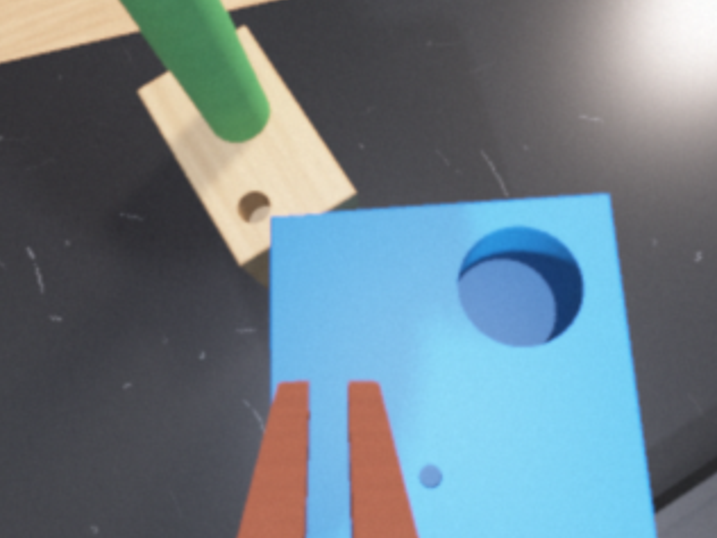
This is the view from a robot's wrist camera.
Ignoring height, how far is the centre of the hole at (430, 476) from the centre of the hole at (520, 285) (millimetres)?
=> 40 millimetres
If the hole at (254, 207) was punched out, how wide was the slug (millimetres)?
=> 10 millimetres
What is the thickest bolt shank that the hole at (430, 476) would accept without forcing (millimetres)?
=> 4 millimetres
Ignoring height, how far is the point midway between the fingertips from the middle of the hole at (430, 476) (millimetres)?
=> 20 millimetres
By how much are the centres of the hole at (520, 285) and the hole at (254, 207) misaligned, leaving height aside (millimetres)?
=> 71 millimetres
